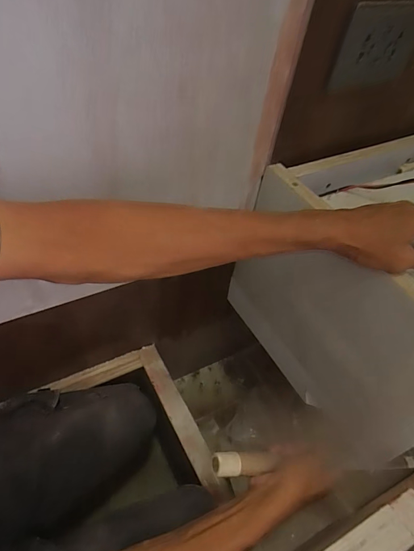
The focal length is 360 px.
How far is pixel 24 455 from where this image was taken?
0.444 meters

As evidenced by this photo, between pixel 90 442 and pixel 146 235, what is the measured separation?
1.128 feet

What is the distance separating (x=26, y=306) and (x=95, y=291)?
0.277 feet

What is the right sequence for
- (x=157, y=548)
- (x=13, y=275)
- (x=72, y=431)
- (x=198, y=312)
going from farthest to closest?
(x=198, y=312), (x=72, y=431), (x=157, y=548), (x=13, y=275)

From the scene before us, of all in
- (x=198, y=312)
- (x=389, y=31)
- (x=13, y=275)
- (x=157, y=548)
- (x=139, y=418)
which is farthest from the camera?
(x=198, y=312)

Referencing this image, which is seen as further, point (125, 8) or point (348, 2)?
point (348, 2)

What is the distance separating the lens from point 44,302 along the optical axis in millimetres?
438

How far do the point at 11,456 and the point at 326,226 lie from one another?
1.536 ft

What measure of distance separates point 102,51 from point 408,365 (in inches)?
19.71

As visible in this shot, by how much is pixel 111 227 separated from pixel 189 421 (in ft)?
1.317

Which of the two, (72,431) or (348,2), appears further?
(72,431)

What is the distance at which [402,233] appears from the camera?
0.355 metres

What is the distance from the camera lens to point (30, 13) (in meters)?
0.258

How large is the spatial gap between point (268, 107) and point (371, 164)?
20.4 cm

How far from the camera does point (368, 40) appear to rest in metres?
0.428

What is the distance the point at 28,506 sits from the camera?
0.400 m

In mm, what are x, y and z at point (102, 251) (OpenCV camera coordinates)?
(-87, -19, 295)

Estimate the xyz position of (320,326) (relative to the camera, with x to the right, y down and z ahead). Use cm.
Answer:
(16.2, 7.5, 52.6)

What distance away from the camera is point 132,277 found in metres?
0.320

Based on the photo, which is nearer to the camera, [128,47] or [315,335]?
[128,47]

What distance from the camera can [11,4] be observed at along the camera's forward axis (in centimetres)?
25.1

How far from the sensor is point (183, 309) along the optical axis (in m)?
0.666

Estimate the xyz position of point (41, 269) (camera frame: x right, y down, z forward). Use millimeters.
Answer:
(-132, -4, 280)
